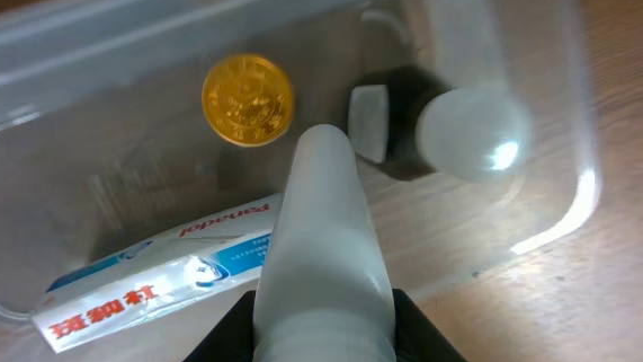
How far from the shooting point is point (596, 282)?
27.7cm

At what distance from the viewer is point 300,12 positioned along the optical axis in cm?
20.6

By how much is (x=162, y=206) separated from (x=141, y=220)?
15 mm

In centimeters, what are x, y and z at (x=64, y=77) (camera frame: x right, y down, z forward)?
(-13.7, -5.5, 19.6)

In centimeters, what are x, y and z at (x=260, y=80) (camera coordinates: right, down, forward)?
(-2.6, -4.4, 16.0)

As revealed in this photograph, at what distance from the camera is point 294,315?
76 millimetres

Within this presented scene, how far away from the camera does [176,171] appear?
21.3 centimetres

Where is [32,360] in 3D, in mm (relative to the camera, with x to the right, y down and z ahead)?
(-177, 110, 226)

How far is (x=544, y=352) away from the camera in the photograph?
28.4cm

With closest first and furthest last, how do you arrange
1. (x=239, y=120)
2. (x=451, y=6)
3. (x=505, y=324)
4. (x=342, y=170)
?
(x=342, y=170) < (x=239, y=120) < (x=451, y=6) < (x=505, y=324)

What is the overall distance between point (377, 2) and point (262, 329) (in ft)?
0.64

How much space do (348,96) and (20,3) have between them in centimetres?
17.6

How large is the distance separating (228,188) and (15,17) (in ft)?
0.45

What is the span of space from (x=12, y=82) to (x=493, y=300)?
330mm

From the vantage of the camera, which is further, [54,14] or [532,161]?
[532,161]

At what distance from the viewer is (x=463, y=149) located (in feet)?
0.38

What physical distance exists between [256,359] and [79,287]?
14.2 cm

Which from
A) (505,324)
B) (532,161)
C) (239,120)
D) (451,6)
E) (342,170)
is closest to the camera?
(342,170)

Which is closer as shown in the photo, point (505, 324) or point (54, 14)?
point (54, 14)

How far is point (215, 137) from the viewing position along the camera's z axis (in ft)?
0.69

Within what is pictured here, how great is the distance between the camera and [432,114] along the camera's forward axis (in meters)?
0.12

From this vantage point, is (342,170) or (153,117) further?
(153,117)

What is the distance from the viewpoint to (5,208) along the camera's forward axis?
0.671 ft
